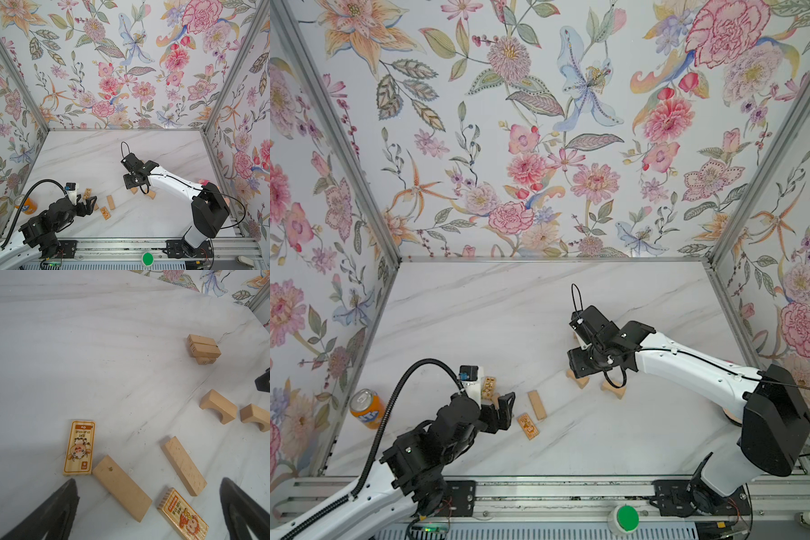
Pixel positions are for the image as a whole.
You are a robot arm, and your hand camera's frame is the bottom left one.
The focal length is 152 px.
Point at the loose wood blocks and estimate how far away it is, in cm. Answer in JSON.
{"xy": [183, 465], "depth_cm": 21.4}
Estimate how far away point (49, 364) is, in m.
0.233
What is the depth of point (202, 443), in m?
0.260
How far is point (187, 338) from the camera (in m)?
0.369
